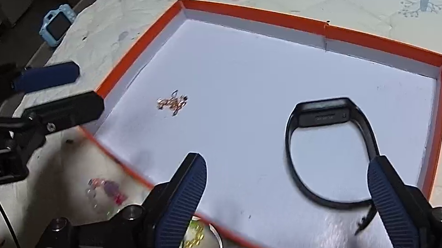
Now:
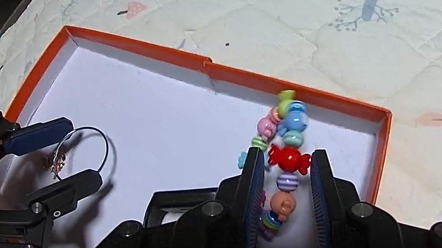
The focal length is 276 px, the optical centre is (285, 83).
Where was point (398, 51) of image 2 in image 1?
out of view
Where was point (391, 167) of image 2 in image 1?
out of view
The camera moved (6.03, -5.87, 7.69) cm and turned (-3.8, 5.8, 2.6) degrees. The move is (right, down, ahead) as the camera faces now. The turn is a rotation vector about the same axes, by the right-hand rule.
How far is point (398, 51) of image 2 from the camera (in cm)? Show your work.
Same point in image 1: out of view, so can't triangulate
Estimated depth ~ 20.0 cm
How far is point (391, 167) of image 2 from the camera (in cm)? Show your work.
Same point in image 1: out of view, so can't triangulate
Estimated depth ~ 15.5 cm
